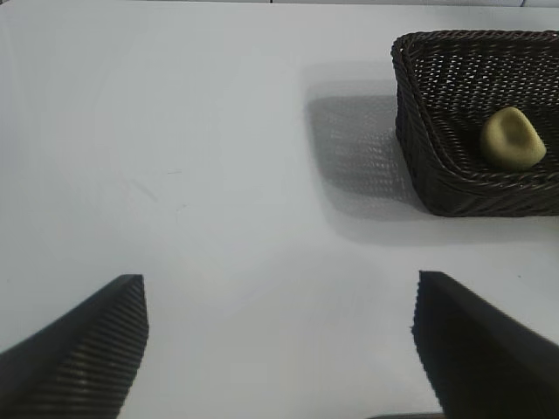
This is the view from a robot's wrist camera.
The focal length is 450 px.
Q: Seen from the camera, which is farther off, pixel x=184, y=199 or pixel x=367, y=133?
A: Pixel x=367, y=133.
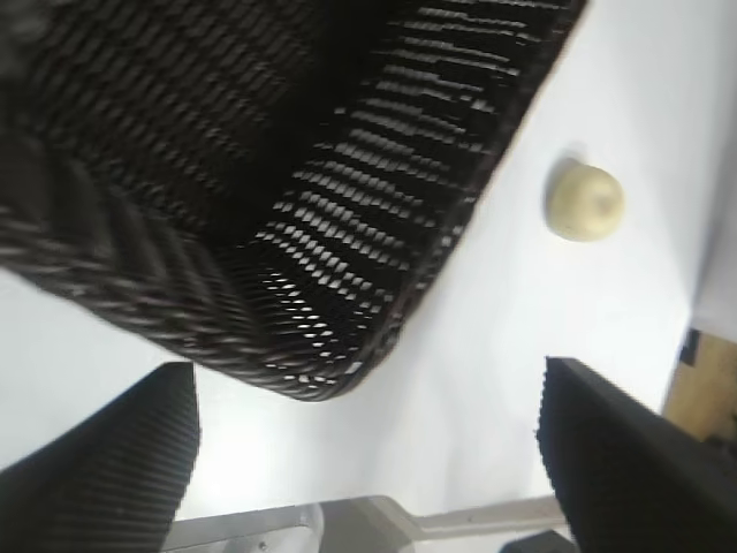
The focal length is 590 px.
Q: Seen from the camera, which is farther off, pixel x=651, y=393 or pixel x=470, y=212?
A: Pixel x=651, y=393.
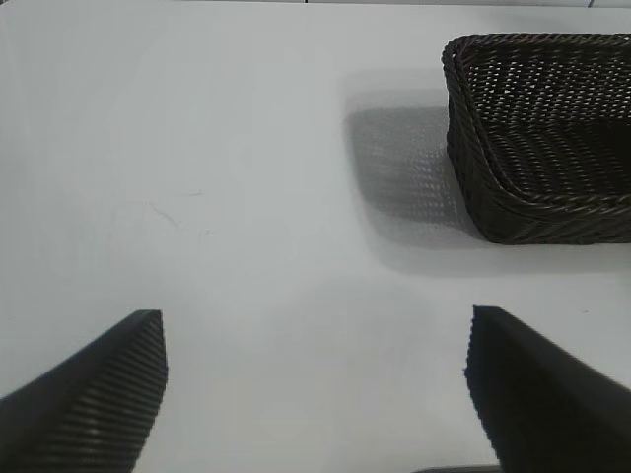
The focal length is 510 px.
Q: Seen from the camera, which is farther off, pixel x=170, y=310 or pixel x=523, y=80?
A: Pixel x=523, y=80.
